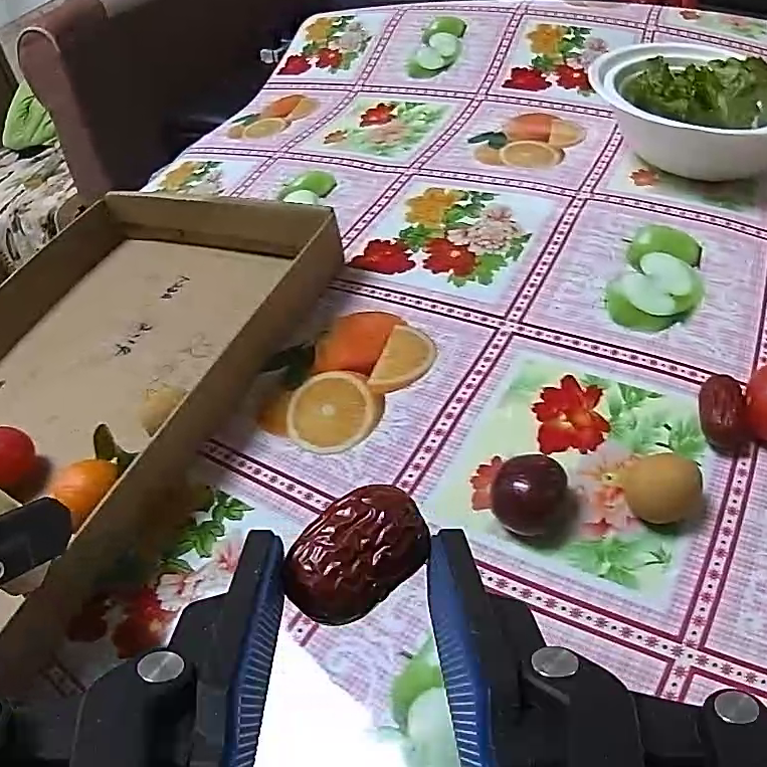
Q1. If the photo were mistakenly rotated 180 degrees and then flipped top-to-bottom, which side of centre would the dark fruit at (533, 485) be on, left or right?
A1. left

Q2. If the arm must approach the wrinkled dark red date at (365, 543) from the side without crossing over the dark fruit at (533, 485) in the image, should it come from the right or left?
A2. left

